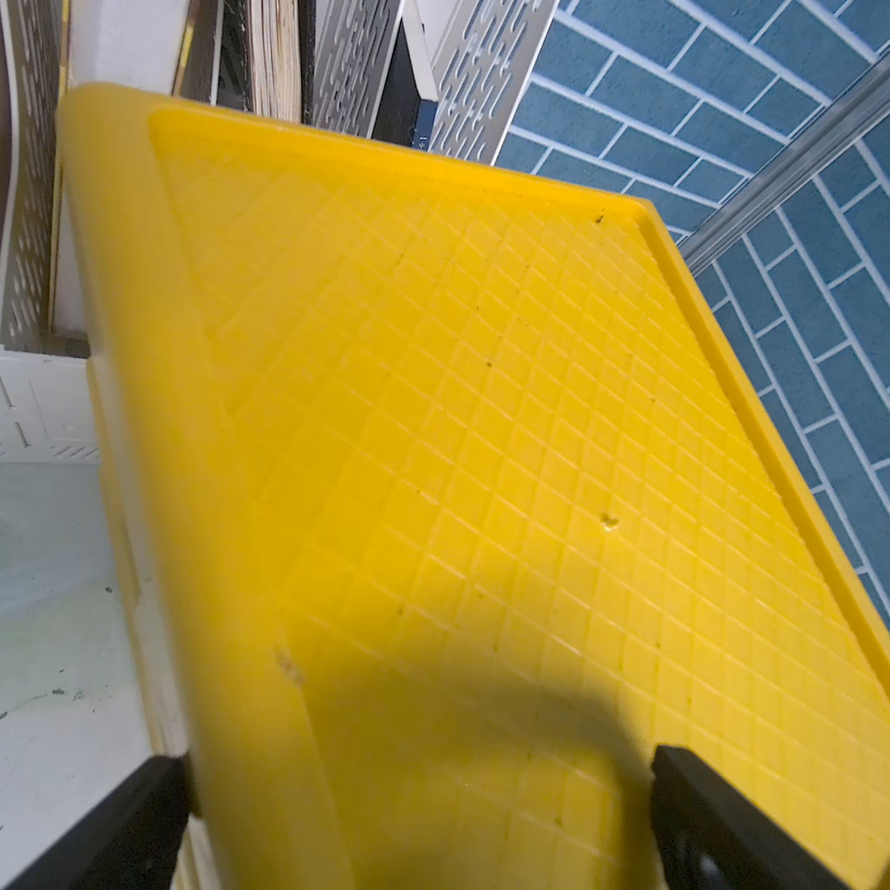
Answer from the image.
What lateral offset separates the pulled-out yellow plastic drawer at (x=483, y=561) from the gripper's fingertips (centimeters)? From here, 1.3 centimeters to the right.
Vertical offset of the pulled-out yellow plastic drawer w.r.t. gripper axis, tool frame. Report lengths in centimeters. Around 3.2 centimeters up, I think.
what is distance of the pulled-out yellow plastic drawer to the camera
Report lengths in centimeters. Depth: 9.5 centimeters.
